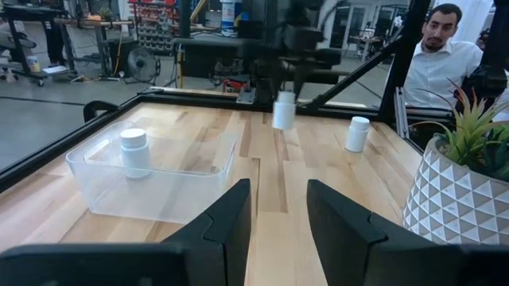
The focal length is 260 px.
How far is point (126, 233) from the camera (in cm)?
30.6
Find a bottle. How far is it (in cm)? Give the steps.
Location: (359, 125)
Edges: (353, 152), (361, 117)
Size in pixels = √((361 − 353)² + (152 − 117)²) = 36 px
True size ≈ 7.6 cm
Depth = focal length × true size / size in pixels = 260 × 7.6 / 36 = 54.9 cm
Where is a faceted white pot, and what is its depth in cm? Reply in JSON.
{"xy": [456, 209], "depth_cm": 27.8}
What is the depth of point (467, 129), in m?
0.294
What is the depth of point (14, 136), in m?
1.886
